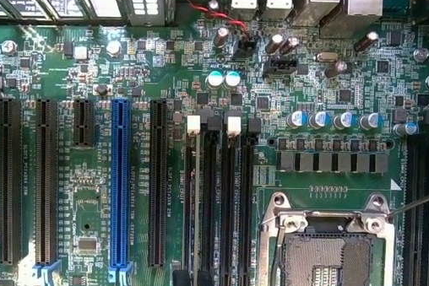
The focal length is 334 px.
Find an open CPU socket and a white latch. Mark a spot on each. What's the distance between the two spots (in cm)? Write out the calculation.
Open CPU socket: at (327, 268), depth ≈ 18.5 cm
White latch: at (192, 125), depth ≈ 16.8 cm
Offset in the image plane ≈ 10.9 cm
Depth offset = 18.5 - 16.8 = 1.7 cm
Total distance = √(offset in the image plane² + depth offset²) = √(10.9² + 1.7²) = 11.0 cm
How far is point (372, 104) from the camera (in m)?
0.18
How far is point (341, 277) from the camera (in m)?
0.19
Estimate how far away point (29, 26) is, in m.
0.18
